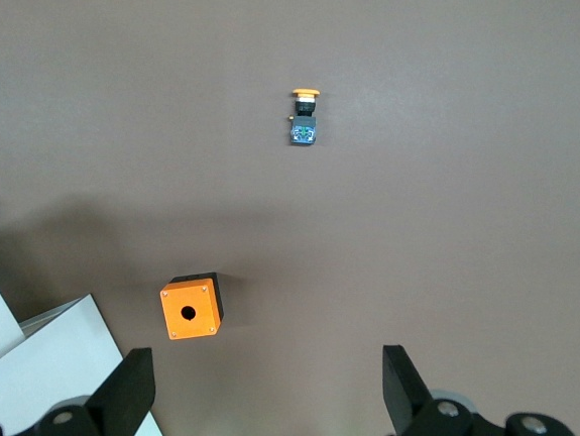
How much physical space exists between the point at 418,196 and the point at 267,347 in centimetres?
34.5

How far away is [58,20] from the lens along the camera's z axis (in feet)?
1.852

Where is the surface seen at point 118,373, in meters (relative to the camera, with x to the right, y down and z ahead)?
(-0.056, 0.051, 0.128)

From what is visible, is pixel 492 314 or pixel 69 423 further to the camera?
pixel 492 314

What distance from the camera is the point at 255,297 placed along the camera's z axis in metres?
0.634

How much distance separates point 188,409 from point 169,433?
0.059 meters

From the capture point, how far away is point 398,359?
0.137 meters

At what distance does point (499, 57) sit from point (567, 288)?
14.94 inches

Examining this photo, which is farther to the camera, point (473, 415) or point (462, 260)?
point (462, 260)

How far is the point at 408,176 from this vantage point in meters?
0.593

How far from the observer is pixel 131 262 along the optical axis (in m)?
0.627

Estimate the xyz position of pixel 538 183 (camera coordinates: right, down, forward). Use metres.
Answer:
(0.381, -0.053, 0.590)

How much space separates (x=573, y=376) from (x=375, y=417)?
33.6 centimetres

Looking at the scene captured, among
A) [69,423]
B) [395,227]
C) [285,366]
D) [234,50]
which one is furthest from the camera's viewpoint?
[285,366]

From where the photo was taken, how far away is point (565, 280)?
24.25 inches

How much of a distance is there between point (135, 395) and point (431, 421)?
95mm

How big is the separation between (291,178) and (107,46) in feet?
1.093

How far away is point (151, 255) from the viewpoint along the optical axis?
62.5cm

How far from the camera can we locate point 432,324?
25.00 inches

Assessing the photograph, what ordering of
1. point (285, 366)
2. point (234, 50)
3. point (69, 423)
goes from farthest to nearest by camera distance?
point (285, 366) > point (234, 50) > point (69, 423)

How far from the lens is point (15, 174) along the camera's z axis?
606mm

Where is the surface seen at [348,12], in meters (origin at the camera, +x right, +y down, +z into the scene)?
(0.084, -0.296, 0.553)

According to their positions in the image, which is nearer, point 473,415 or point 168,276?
point 473,415
